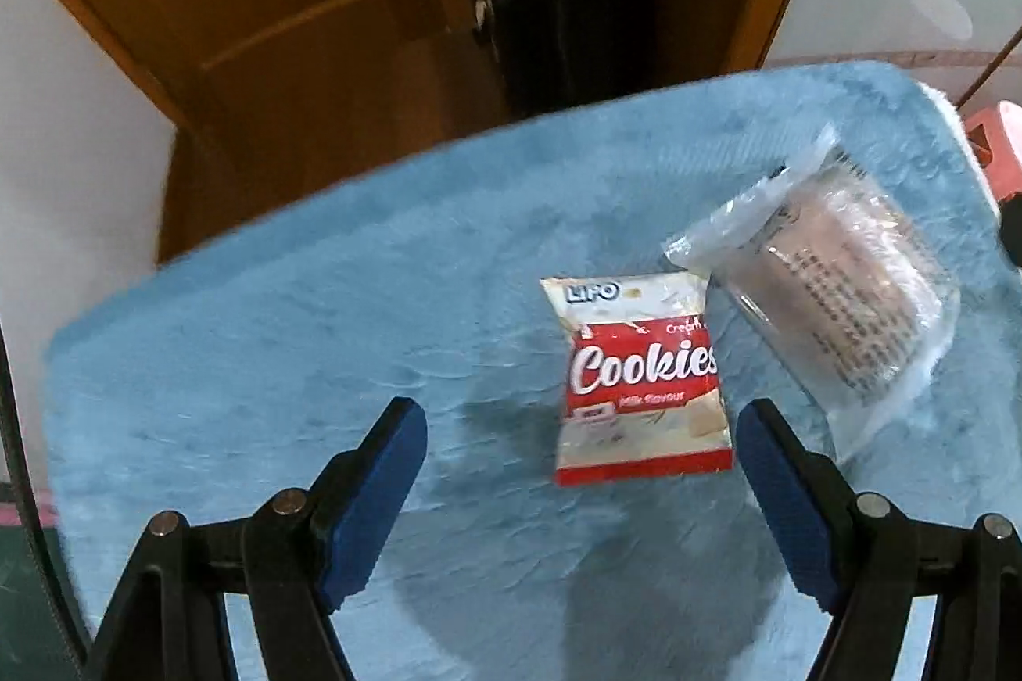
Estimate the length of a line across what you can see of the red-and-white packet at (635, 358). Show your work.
Real span ≈ 8.0 cm
Edge pixels: (630, 276), (644, 476)
Span in the image = √((644 - 630)² + (476 - 276)²) = 200 px
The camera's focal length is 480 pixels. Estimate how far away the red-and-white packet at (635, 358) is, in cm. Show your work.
Depth = focal length × real span / span in the image = 480 × 8.0 / 200 = 19.2 cm
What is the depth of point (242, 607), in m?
0.152
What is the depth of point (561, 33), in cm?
72.4
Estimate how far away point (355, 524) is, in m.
0.072
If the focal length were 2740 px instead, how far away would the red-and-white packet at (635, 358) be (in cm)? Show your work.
Depth = focal length × real span / span in the image = 2740 × 8.0 / 200 = 109.6 cm
